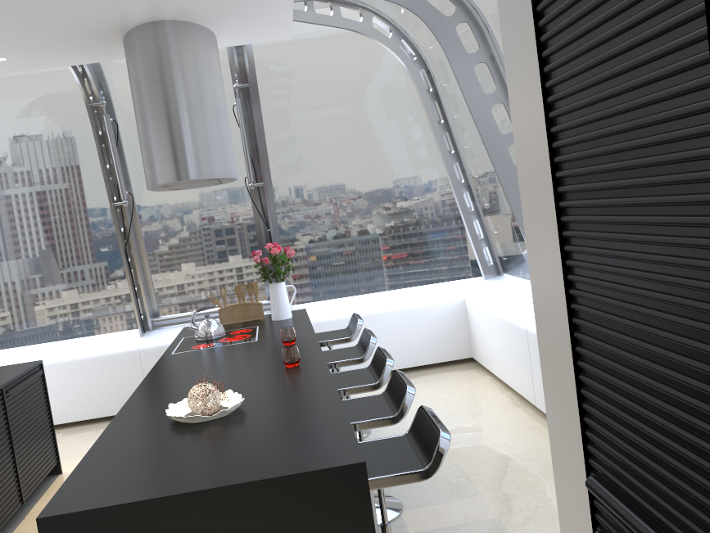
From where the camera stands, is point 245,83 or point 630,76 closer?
point 630,76

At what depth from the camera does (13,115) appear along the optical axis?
6219 mm

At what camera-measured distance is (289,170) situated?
6.77 m

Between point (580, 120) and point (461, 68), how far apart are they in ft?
12.3

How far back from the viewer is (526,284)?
651 centimetres

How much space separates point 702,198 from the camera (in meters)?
1.00

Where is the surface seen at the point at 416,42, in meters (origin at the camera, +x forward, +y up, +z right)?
(6.33, 1.95, 0.53)

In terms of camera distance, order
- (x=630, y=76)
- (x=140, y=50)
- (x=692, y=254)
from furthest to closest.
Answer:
(x=140, y=50), (x=630, y=76), (x=692, y=254)

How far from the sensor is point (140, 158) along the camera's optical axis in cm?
652

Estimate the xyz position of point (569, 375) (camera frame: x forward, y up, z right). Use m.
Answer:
(1.63, -0.24, 0.48)

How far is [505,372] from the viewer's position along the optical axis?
5840 mm

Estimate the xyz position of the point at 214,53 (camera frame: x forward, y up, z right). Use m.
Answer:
(4.73, 1.39, -0.91)

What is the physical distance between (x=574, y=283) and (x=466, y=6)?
3806mm

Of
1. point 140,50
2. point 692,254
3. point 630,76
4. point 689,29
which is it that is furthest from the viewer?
point 140,50

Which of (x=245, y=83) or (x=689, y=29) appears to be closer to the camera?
(x=689, y=29)

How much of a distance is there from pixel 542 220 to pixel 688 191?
62 centimetres

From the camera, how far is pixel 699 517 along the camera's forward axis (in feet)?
3.72

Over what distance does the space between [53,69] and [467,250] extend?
414cm

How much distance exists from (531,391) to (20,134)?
15.7ft

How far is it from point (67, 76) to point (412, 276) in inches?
144

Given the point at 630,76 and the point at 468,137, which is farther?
the point at 468,137

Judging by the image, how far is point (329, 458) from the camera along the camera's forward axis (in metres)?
2.34

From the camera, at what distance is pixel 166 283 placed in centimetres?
697
